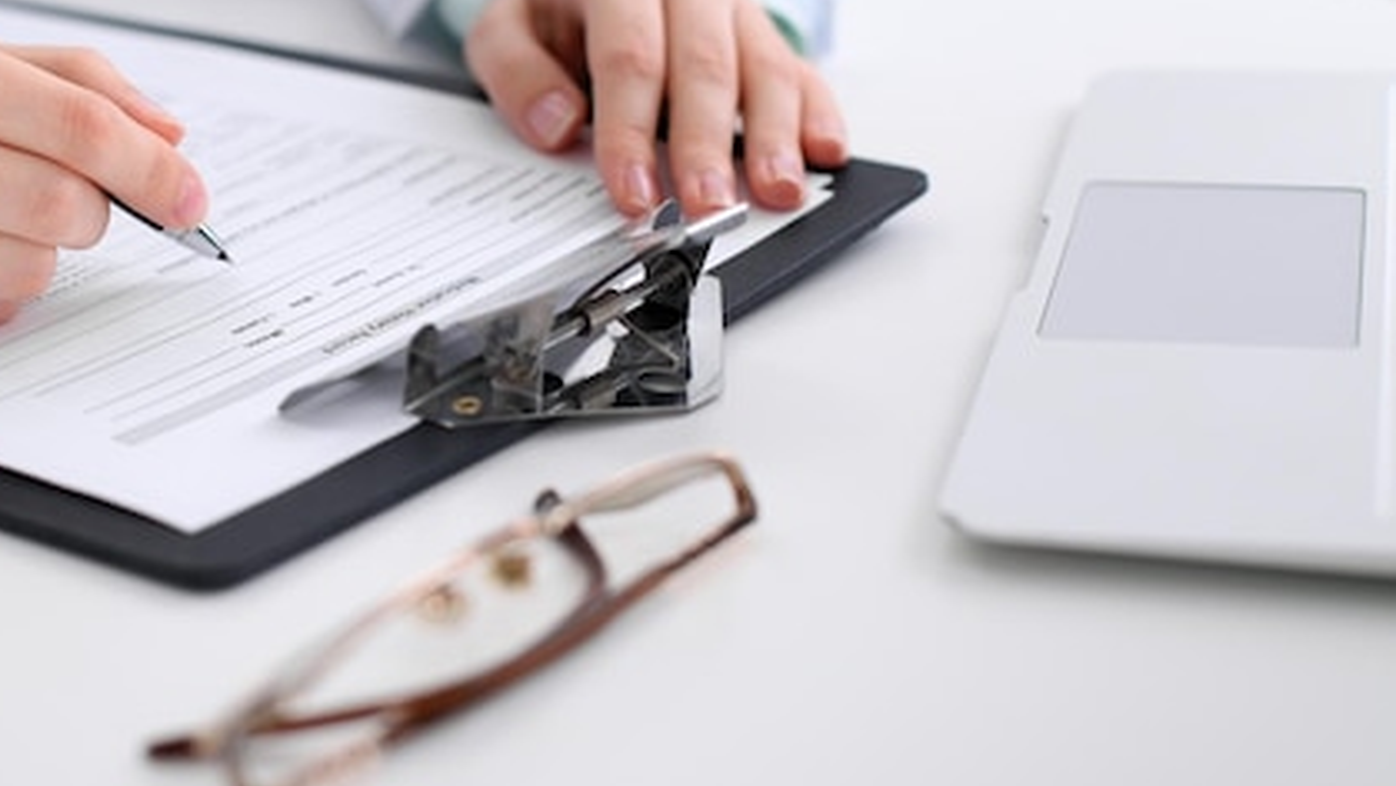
> From this vantage point, how far off is the black clipboard seen at column 94, row 517? Answer in cm. Number only.
65.1
> How far into the scene is the white paper form, counting from the camera? Answer in cm. Number only.
72.6
> depth of the clipboard clamp
Answer in cm. Number only.
70.2
> does the camera sit more than 46 centimeters from the eyeglasses
yes
> What is the distance between the camera and point column 731, row 397? Answer in cm. Number only.
70.6
> Depth of point column 124, row 617 from the viewer? Answer in cm. Number only.
63.3
> If I'm looking through this camera, how far away is point column 111, row 148? Answer in cm. Number only.
71.2
